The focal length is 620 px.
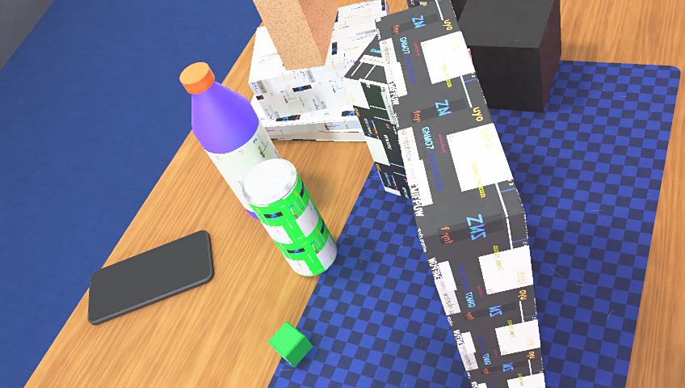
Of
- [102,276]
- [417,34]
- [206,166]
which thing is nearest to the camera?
[417,34]

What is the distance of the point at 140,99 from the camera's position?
251.7cm

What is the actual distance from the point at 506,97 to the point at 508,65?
49 mm

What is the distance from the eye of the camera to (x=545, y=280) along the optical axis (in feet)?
1.870

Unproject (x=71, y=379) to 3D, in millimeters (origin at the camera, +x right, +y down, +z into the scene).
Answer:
(-286, 196, 658)

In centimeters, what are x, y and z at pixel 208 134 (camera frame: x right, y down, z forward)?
(-13.1, -5.8, 61.2)

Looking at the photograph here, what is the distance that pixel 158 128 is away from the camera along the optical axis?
236.3 centimetres

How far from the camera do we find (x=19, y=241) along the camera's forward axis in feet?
7.213

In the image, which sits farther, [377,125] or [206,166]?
[206,166]

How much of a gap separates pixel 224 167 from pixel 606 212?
380mm

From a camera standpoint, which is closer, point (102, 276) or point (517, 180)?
point (517, 180)

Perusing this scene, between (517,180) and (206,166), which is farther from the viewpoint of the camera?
(206,166)

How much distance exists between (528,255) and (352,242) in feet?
1.124

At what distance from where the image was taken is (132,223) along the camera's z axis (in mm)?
777

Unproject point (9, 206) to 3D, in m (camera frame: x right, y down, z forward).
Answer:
(-1.251, 0.047, 2.338)

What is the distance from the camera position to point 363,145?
0.743 meters

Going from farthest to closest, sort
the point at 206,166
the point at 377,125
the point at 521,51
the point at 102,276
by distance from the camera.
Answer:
the point at 206,166
the point at 102,276
the point at 521,51
the point at 377,125

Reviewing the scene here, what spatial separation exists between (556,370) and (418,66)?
293 mm

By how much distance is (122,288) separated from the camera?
0.705 metres

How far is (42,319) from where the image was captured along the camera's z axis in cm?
193.9

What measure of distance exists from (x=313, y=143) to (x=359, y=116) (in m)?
0.182

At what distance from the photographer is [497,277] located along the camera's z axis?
343 mm

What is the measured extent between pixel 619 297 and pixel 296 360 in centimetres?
29.5
